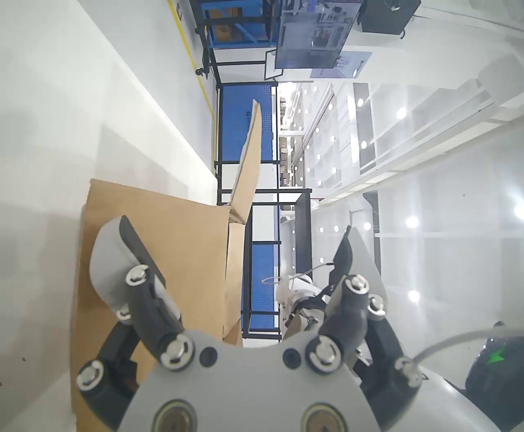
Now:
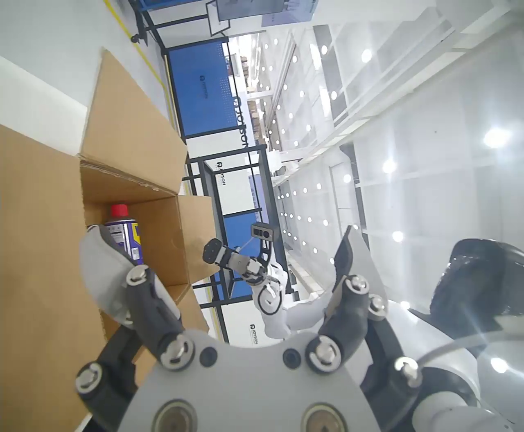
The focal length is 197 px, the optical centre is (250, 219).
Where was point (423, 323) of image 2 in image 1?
[461, 395]
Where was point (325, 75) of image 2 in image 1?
[358, 126]
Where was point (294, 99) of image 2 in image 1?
[324, 142]
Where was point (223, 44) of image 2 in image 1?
[272, 87]
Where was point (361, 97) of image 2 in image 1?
[391, 151]
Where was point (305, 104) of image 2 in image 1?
[334, 149]
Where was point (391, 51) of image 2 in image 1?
[426, 114]
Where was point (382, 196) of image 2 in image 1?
[402, 250]
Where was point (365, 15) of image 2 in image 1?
[406, 79]
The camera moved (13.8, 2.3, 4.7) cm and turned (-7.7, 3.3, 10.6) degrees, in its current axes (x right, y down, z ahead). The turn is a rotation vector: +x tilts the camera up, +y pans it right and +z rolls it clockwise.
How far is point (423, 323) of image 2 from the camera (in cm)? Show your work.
Same point in image 1: (461, 395)
Lens distortion: too large to triangulate
Depth by eye ≈ 38.5 cm
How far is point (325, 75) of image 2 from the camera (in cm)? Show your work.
Same point in image 1: (358, 126)
Lens distortion: too large to triangulate
Depth by eye ≈ 459.7 cm
